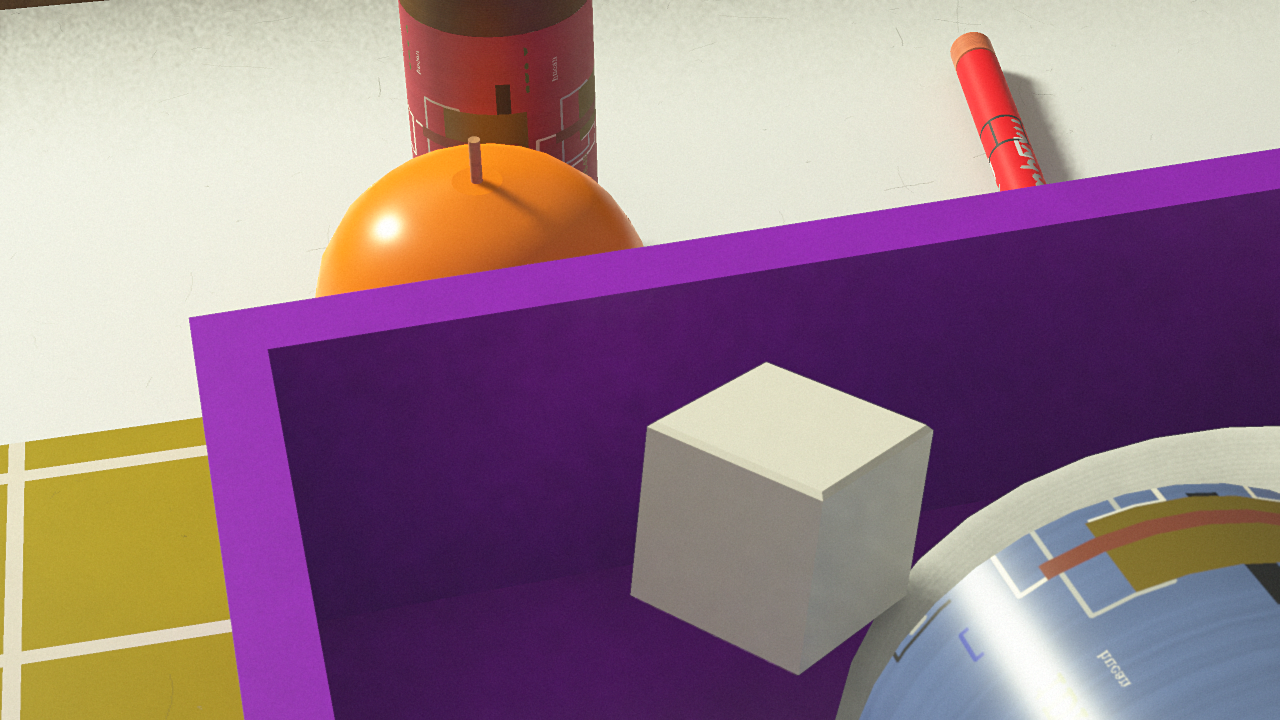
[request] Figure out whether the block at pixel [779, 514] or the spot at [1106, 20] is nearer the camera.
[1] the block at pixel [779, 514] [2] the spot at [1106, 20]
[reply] [1] the block at pixel [779, 514]
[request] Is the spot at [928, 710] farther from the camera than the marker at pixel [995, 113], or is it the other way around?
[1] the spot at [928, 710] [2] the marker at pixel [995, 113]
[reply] [2] the marker at pixel [995, 113]
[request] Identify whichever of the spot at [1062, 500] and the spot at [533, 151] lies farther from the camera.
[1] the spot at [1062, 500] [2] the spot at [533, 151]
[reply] [2] the spot at [533, 151]
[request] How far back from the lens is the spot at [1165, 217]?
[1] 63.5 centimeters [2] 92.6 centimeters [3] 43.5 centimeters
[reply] [3] 43.5 centimeters
